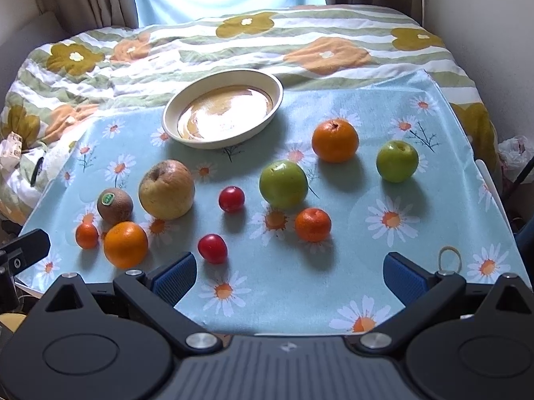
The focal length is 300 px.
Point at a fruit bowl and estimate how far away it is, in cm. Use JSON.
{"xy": [222, 109], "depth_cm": 48.3}
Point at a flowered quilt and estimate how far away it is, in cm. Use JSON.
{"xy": [72, 82], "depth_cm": 101.3}
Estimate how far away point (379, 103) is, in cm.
46.5
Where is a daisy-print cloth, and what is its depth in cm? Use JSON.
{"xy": [278, 283], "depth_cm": 29.7}
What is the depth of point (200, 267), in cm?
31.6
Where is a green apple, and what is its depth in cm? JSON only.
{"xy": [282, 181], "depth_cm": 32.6}
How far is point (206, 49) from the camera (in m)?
1.059
